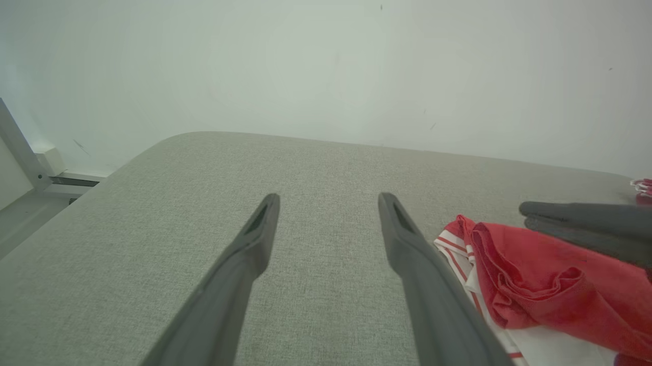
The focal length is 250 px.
* **the garment at (534, 274) depth (from camera):** 20.9 cm
* **the spot at pixel (321, 44) depth (from camera):** 54.3 cm
* **the spot at pixel (561, 82) depth (from camera):** 55.0 cm
* **the spot at pixel (568, 28) depth (from camera):** 49.1 cm
* **the spot at pixel (485, 208) depth (from camera):** 32.4 cm
* **the spot at pixel (295, 285) depth (from camera):** 22.2 cm
* **camera depth of the spot at pixel (103, 88):** 61.1 cm
